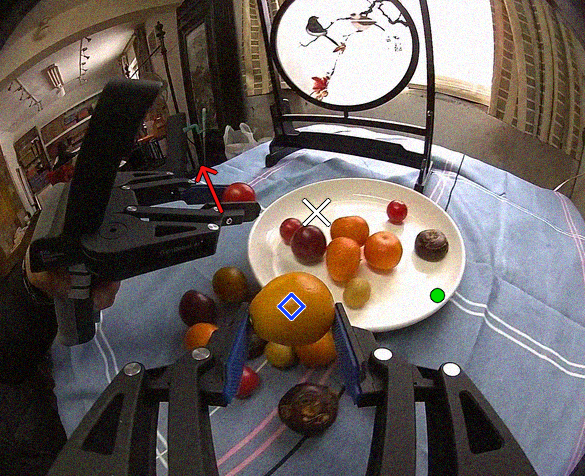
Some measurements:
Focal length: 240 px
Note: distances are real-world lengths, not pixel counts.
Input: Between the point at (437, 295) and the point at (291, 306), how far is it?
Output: About 161 millimetres
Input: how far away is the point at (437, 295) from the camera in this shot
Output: About 186 millimetres
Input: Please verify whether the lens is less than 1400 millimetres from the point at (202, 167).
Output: No
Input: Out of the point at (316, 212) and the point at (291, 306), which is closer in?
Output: The point at (291, 306)
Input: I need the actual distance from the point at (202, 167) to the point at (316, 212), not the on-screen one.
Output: About 1730 millimetres
